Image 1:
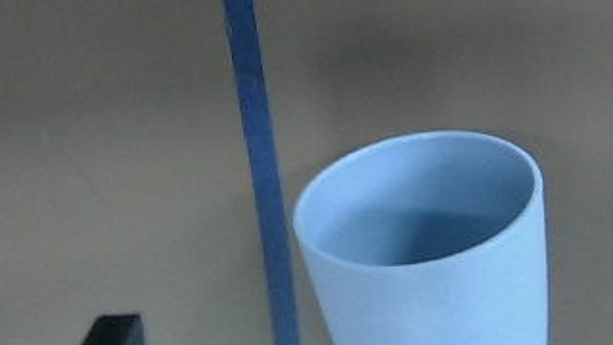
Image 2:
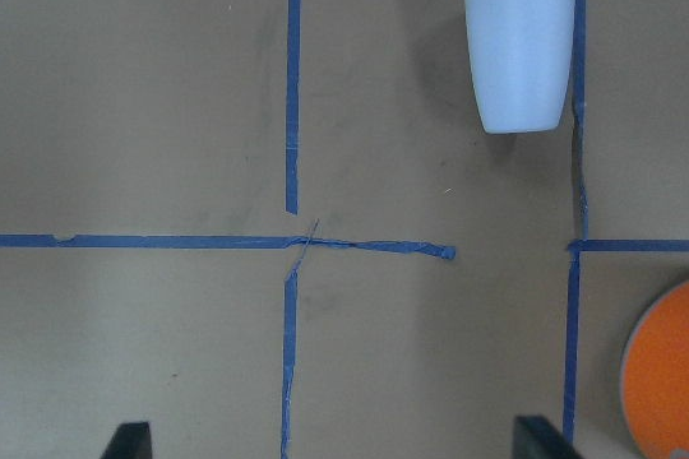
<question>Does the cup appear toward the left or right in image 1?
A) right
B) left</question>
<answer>A) right</answer>
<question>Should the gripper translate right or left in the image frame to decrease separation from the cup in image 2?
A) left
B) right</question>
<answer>B) right</answer>
